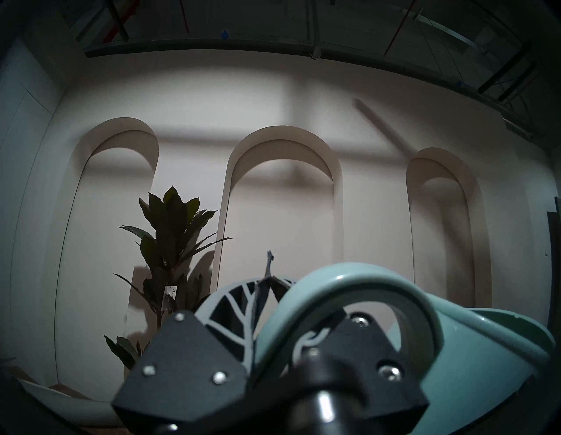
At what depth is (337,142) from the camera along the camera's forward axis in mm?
1538

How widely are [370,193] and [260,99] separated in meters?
1.091

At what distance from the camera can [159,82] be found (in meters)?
1.611

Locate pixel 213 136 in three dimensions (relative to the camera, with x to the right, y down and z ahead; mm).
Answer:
(-448, -575, 1493)

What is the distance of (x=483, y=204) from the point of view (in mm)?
1503

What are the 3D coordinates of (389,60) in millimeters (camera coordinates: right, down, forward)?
(1078, -1477, 1767)

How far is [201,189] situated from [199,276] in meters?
0.557

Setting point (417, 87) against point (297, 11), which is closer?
point (417, 87)

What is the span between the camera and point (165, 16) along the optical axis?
109.43 inches

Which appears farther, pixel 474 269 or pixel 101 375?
pixel 474 269

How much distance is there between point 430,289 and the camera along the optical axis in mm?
1488

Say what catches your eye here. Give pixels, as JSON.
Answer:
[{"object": "loop handle", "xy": [349, 283]}]

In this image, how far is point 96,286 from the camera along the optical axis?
134.9cm

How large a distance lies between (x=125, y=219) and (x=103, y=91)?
1218 millimetres

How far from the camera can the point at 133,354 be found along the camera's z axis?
93.3cm

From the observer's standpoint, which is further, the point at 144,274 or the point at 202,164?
the point at 202,164

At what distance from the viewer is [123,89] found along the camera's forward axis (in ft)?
5.197

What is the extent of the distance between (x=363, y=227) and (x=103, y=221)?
74.40 inches
